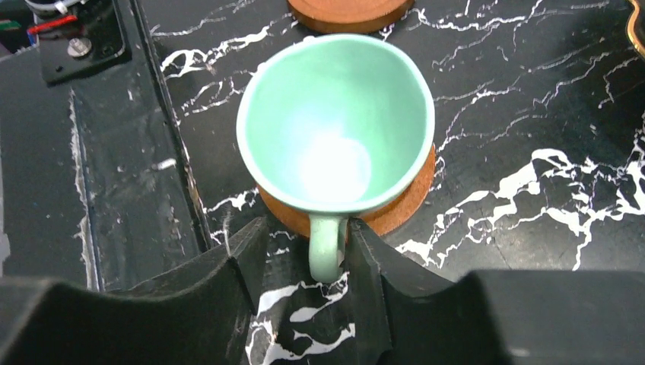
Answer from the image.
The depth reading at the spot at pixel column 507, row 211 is seven inches.
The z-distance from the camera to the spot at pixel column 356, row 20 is ten inches.
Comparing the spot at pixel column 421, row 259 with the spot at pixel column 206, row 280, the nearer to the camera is the spot at pixel column 206, row 280.
